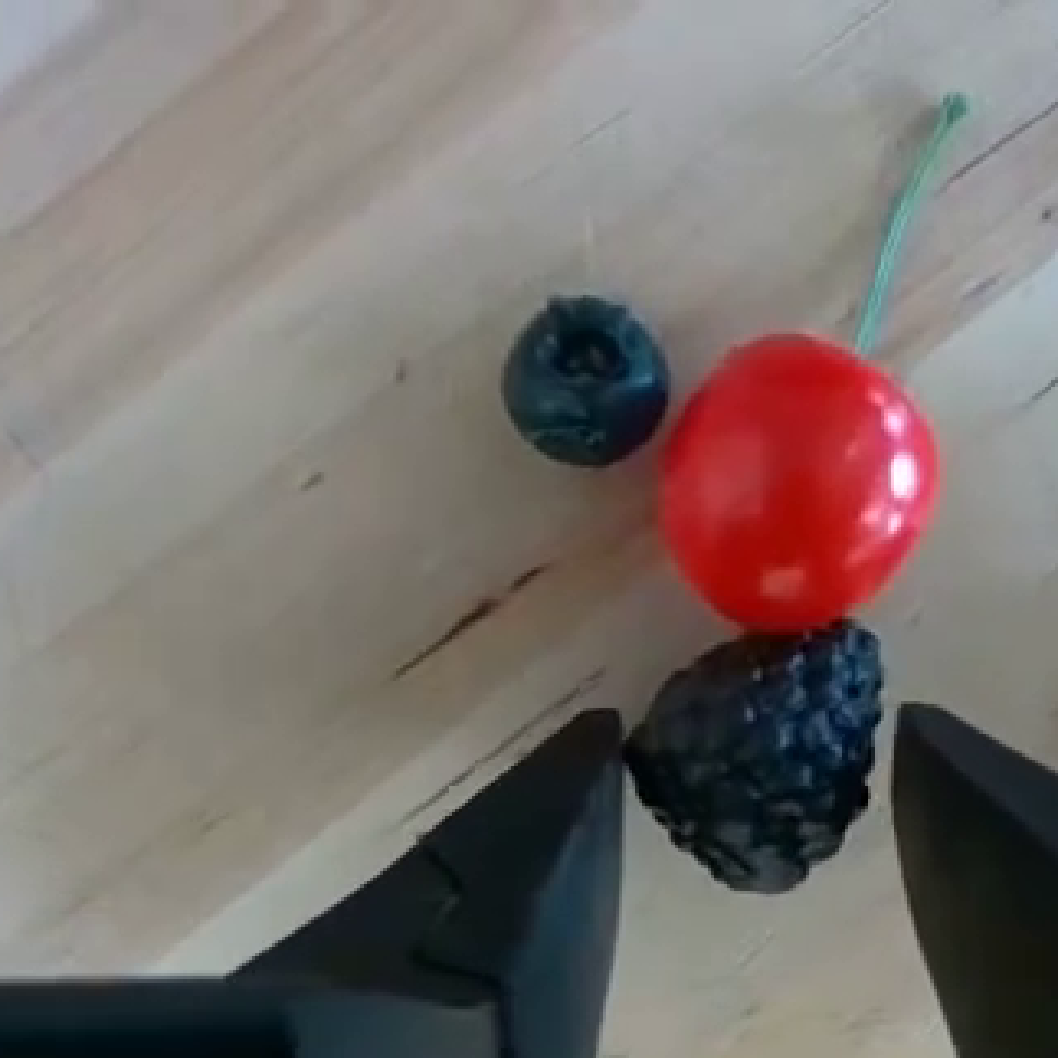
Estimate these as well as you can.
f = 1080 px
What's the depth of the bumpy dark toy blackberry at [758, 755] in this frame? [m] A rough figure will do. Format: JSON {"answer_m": 0.10}
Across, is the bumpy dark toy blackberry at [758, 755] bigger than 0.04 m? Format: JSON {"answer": false}
